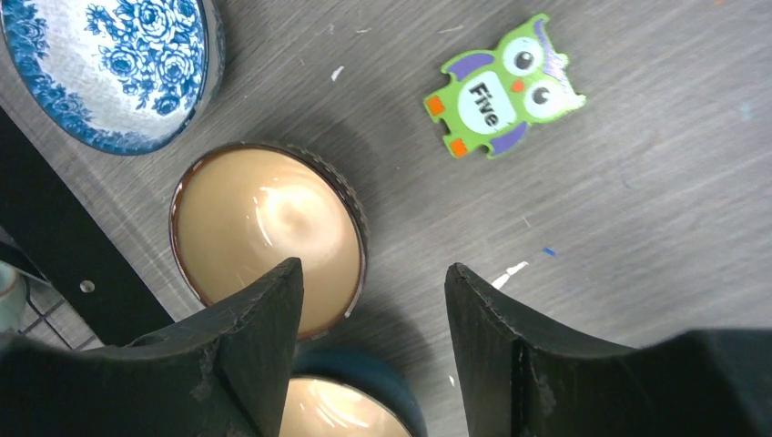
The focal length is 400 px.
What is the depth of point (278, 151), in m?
0.190
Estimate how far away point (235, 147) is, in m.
0.194
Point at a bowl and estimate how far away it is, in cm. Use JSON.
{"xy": [266, 207], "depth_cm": 24.3}
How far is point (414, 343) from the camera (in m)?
0.273
